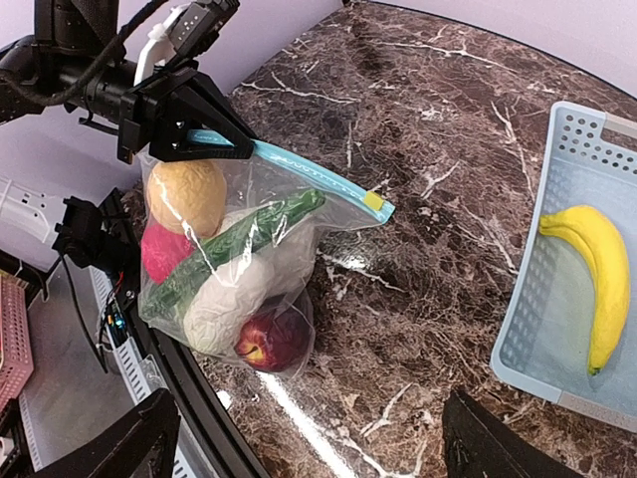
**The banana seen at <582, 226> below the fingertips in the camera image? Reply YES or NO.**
NO

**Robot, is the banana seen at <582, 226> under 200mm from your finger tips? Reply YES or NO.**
NO

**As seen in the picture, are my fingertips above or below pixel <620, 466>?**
above

